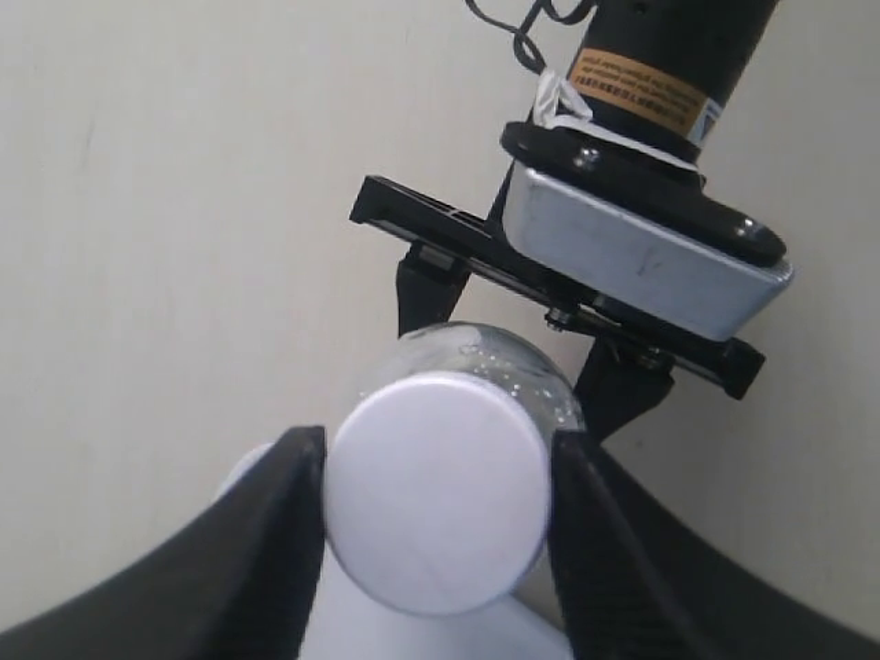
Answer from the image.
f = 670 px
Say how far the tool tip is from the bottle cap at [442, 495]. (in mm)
13 mm
